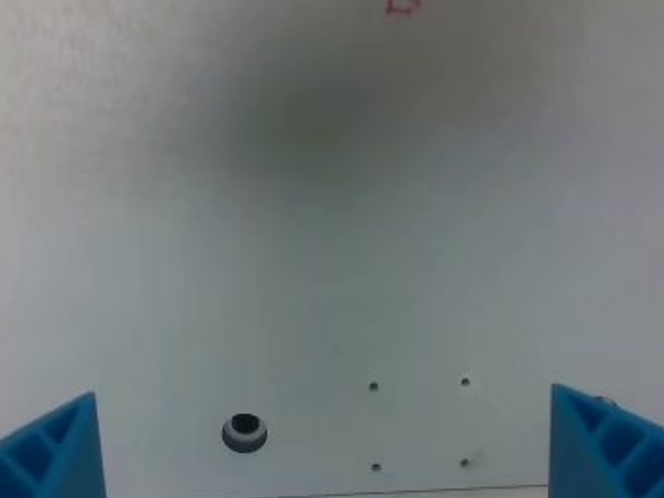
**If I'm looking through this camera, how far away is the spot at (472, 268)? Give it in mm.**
Approximately 465 mm

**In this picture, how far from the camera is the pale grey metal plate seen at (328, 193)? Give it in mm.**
Approximately 450 mm

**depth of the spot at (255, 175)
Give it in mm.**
Approximately 446 mm

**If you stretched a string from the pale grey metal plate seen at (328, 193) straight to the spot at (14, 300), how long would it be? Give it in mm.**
Approximately 135 mm

